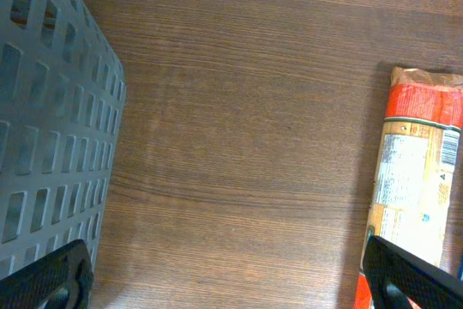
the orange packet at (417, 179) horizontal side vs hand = right
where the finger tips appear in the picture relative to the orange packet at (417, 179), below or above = below
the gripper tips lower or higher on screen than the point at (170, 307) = higher
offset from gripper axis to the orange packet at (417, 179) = right 8.2 in; down 3.4 in
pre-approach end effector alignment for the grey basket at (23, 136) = left 4.9 in; up 0.3 in
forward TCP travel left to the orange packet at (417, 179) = 7.6 in
